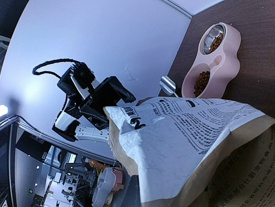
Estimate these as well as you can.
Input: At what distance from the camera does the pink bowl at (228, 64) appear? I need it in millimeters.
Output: 319 mm from the camera.
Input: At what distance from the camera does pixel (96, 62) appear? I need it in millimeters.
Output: 718 mm from the camera.
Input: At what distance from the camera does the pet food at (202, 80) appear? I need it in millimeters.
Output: 409 mm from the camera.
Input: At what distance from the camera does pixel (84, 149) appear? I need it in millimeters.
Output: 796 mm from the camera.
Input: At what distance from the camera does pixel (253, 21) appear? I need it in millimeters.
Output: 294 mm from the camera.
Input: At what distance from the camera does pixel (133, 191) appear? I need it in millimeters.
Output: 69 mm from the camera.
